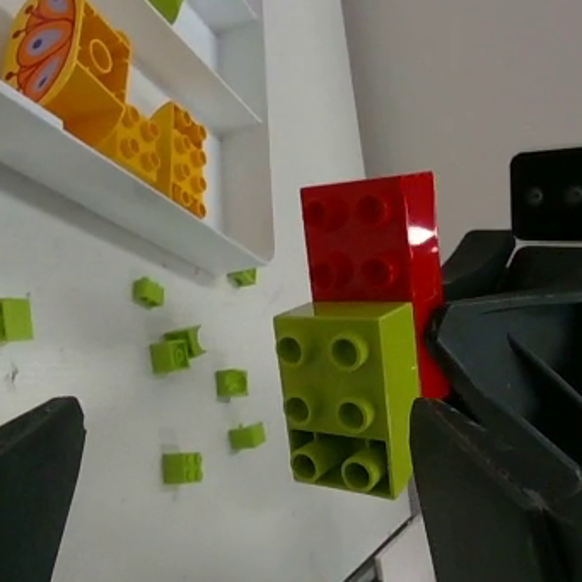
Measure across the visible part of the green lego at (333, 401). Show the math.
True size ≈ 3.5 cm
Edges: (284, 406), (417, 395)
Apparent size = √((417 - 284)² + (406 - 395)²) = 133 px
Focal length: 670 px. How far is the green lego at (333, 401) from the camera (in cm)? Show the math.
Depth = focal length × true size / apparent size = 670 × 3.5 / 133 = 17.6 cm
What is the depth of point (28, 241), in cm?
27.6
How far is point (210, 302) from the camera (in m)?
0.41
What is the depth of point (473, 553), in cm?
10.6
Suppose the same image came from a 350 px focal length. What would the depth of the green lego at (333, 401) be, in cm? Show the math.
Depth = focal length × true size / apparent size = 350 × 3.5 / 133 = 9.2 cm
